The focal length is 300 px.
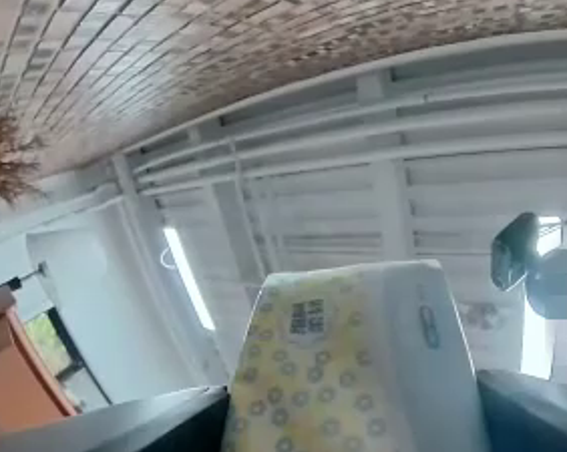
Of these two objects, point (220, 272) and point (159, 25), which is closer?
point (159, 25)

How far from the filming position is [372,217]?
2.19 meters

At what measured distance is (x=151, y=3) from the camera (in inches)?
18.81

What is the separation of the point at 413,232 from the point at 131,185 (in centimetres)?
292.2

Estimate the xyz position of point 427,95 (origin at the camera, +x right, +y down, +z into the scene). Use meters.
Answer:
(0.700, -0.662, 1.328)

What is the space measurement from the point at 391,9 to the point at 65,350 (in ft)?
14.27

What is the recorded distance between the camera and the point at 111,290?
3.65 meters

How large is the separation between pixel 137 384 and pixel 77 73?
422.2 cm

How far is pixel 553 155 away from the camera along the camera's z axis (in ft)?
4.34

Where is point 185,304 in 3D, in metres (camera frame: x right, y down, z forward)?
(-1.255, 0.991, 3.802)

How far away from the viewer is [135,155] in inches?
131.42

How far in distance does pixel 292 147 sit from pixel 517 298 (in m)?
1.89

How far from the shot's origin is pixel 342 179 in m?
2.22

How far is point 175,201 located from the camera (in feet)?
11.49

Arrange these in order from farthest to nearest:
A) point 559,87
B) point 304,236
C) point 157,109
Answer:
point 304,236, point 157,109, point 559,87

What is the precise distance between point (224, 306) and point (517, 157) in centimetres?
339.7

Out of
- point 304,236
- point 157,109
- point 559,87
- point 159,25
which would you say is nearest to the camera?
point 159,25

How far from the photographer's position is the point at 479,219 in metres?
1.73

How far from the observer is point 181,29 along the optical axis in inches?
24.85

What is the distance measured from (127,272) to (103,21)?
3848 millimetres

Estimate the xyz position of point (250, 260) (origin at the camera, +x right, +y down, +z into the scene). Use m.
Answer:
(-0.331, 0.338, 3.010)

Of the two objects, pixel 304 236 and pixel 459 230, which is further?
pixel 304 236

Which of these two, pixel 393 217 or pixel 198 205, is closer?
pixel 393 217
